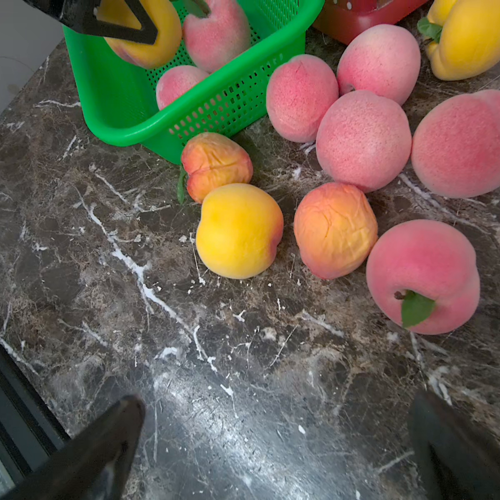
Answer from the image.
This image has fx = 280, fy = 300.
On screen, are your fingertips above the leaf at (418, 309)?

no

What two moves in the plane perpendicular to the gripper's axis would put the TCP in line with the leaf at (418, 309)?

right by 87 mm, then down by 23 mm

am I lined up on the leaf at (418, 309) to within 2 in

no

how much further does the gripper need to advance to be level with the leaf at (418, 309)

80 mm

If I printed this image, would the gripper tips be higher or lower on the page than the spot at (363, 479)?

higher

